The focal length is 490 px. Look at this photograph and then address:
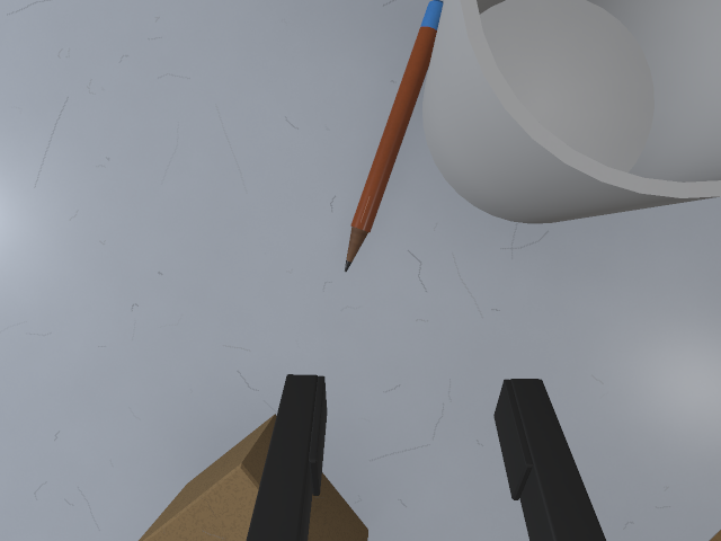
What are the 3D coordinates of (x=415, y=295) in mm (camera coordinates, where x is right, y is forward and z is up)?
(22, 195, -10)

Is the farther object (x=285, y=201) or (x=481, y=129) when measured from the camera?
(x=285, y=201)

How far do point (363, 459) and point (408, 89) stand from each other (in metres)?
0.145

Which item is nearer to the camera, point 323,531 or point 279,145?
point 323,531

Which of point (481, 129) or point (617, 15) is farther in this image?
point (617, 15)

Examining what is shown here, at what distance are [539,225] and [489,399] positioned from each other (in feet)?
0.232

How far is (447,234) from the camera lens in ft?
0.634

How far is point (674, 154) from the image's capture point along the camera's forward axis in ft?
0.514

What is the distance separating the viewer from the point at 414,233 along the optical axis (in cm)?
19.4

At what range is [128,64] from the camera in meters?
0.197

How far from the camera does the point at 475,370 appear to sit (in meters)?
0.195

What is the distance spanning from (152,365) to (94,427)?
37 mm

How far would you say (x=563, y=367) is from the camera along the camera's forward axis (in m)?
0.193

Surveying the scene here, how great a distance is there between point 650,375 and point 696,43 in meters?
0.118

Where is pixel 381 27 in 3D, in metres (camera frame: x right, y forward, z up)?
(0.008, 0.191, 0.094)

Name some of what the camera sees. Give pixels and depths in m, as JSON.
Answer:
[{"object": "pen", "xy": [394, 130], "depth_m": 0.185}, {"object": "box", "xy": [234, 496], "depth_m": 0.153}, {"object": "mug", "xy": [585, 92], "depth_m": 0.184}]

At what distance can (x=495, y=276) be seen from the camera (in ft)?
0.633

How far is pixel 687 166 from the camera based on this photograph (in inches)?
5.52
